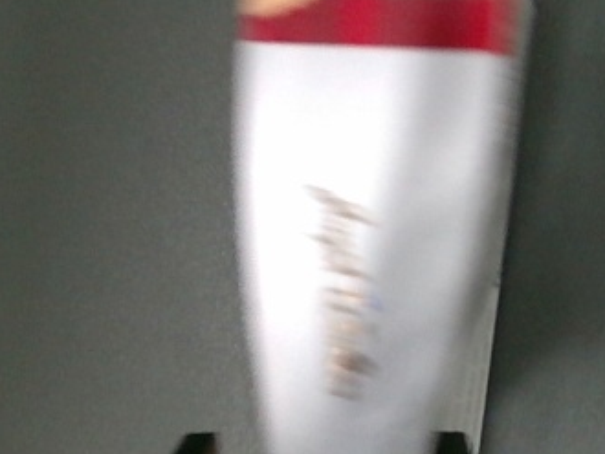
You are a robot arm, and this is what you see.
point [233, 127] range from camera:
19 cm
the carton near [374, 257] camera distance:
13 cm
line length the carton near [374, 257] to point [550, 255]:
8 cm
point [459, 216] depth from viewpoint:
13 cm
